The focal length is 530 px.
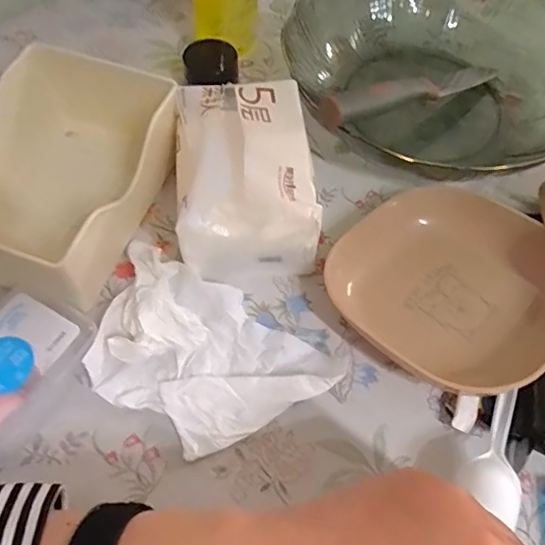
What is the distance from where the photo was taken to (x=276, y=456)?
30.0cm

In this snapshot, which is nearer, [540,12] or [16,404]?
[16,404]

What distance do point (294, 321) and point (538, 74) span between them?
0.325 m

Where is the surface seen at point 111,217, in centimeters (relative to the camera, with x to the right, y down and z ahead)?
(-10.2, -3.5, 33.3)

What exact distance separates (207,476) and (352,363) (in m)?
0.110

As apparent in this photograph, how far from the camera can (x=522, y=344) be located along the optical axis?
12.46 inches

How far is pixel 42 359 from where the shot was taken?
0.961 ft

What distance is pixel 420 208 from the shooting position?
0.371m

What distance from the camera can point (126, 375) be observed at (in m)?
0.320

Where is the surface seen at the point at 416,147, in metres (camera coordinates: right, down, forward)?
(0.126, -0.109, 0.460)

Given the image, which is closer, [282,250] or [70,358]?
[70,358]

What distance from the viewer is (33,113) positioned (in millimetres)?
377

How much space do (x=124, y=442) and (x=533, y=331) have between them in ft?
0.828

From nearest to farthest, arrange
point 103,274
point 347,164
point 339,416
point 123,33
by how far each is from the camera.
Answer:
point 339,416
point 103,274
point 347,164
point 123,33

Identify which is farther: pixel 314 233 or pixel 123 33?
pixel 123 33

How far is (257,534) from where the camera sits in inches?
7.88

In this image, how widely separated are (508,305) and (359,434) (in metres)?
0.128

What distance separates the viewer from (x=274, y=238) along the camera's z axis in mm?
322

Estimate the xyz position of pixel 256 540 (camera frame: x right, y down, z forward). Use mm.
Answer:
(-6, 101, 198)

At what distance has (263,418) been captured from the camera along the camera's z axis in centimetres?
30.7

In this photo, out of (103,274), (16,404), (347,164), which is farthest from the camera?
(347,164)

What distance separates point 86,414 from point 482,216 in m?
0.291

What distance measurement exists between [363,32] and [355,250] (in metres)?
0.233
